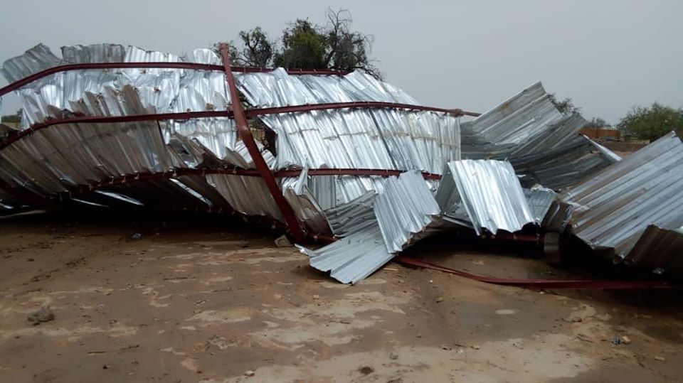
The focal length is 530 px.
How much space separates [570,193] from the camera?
527 cm

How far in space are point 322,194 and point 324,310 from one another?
2406 millimetres

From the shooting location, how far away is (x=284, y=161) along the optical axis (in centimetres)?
680

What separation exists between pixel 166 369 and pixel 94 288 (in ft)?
7.28

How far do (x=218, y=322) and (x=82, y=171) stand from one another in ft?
15.7

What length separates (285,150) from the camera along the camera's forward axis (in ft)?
22.9

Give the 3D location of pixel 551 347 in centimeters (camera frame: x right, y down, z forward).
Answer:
(155, 115, 390)

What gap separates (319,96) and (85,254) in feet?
12.8

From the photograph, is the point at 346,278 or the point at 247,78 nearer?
the point at 346,278

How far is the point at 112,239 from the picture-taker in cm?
792

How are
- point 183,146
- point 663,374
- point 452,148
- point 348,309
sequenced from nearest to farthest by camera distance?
1. point 663,374
2. point 348,309
3. point 183,146
4. point 452,148

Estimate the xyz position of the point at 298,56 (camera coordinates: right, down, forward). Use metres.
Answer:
(-1.63, -5.13, 20.02)

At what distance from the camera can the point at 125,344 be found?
3.85 meters

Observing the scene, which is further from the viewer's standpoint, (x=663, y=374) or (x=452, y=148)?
(x=452, y=148)

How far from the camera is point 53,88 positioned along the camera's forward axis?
25.3 ft

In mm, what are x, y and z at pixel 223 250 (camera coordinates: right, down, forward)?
(-1562, 779, 6961)

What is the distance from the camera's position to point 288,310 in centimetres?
461

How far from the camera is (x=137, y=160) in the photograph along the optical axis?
292 inches

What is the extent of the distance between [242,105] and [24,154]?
347 centimetres

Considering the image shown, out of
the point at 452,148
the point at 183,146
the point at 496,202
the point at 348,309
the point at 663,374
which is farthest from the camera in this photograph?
the point at 452,148

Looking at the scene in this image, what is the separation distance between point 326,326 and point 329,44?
18058 millimetres

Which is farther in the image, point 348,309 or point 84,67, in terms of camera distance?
point 84,67

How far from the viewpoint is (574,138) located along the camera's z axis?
23.9ft
